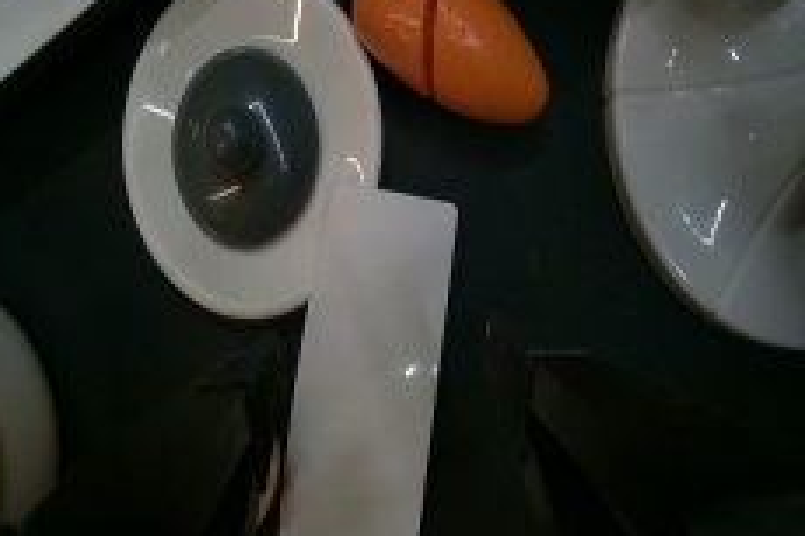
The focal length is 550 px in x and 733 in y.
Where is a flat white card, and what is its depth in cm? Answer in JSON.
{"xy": [372, 383], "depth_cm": 21.0}
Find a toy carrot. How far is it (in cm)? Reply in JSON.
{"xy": [453, 22], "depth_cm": 18.6}
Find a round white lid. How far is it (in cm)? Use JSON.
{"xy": [250, 141], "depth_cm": 20.3}
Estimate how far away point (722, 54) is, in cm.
19.2
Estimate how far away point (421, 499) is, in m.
0.21
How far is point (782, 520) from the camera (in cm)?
7.1
